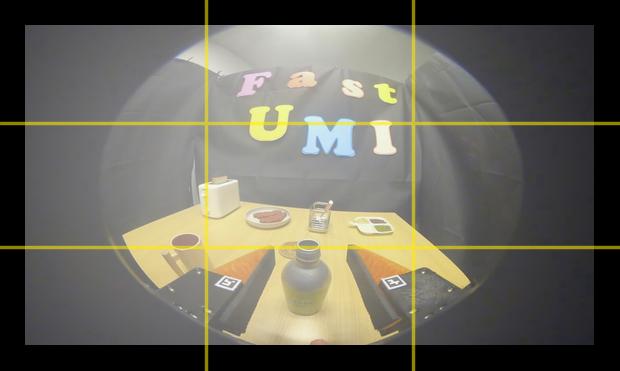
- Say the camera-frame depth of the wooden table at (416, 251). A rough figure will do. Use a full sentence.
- The wooden table at (416, 251) appears at a camera distance of 32 cm.
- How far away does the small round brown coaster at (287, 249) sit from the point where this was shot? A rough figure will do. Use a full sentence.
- The small round brown coaster at (287, 249) is at a depth of 38 cm.
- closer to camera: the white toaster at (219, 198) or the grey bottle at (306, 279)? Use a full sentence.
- Of the grey bottle at (306, 279) and the white toaster at (219, 198), the one nearer the lens is the grey bottle.
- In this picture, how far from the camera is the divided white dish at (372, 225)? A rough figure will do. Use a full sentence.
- Measured from the camera, the divided white dish at (372, 225) is 51 cm away.
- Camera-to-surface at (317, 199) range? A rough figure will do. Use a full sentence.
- The camera is separated from the surface at (317, 199) by 86 cm.
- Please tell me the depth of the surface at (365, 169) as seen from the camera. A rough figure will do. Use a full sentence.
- The photo places the surface at (365, 169) at a depth of 79 cm.
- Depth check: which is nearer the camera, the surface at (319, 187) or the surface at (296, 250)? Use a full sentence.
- Comparing the surface at (319, 187) and the surface at (296, 250), the smaller distance from the camera belongs to the surface at (296, 250).
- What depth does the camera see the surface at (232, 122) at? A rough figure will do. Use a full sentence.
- The camera's distance to the surface at (232, 122) comes out to 86 cm.
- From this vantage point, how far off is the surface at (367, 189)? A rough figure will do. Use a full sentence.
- The camera sees the surface at (367, 189) at a depth of 80 cm.
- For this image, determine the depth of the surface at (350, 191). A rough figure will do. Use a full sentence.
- In this image, the depth of the surface at (350, 191) is roughly 83 cm.
